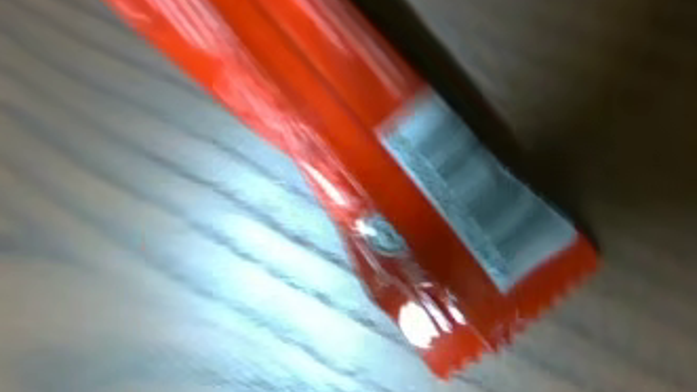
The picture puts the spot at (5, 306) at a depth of 15.1cm.
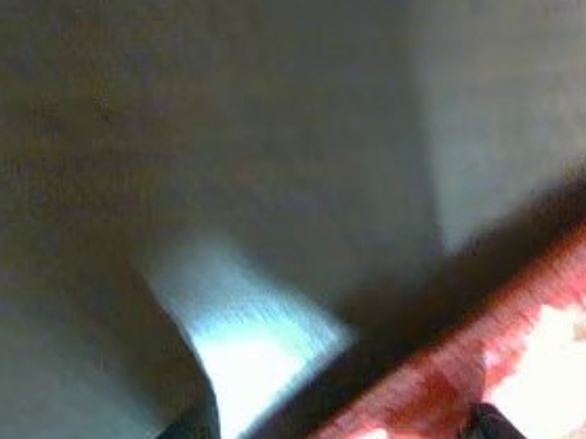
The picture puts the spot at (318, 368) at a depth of 9.6cm.
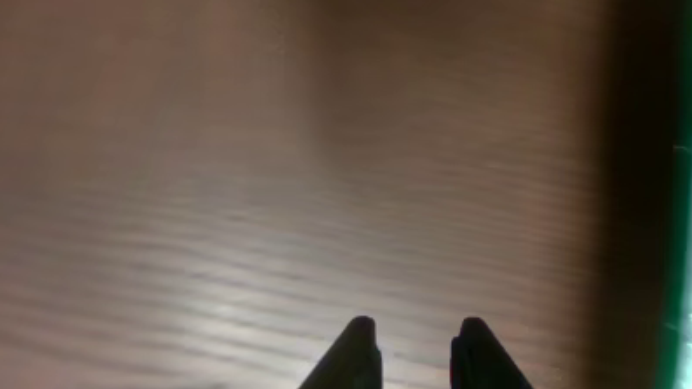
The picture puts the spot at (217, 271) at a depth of 21.9cm.
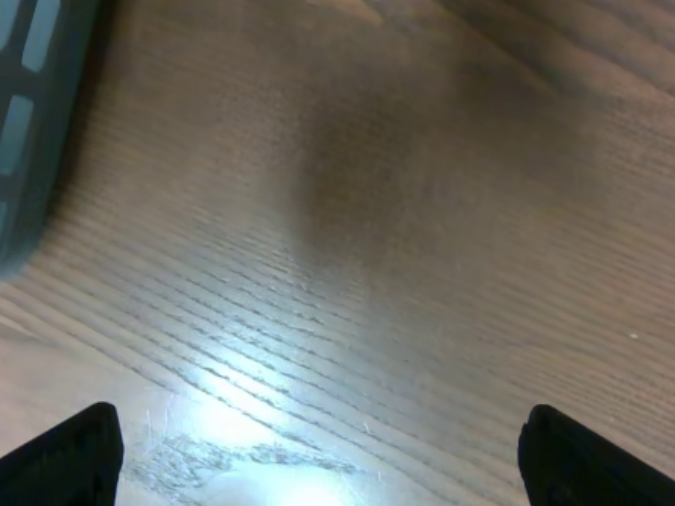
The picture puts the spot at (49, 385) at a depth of 21.7cm.
